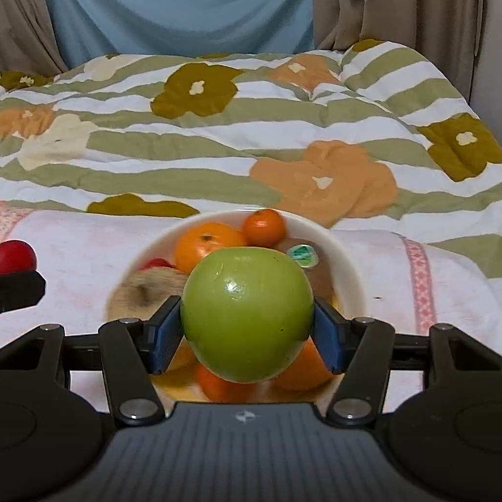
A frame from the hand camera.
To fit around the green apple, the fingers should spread 47 mm.
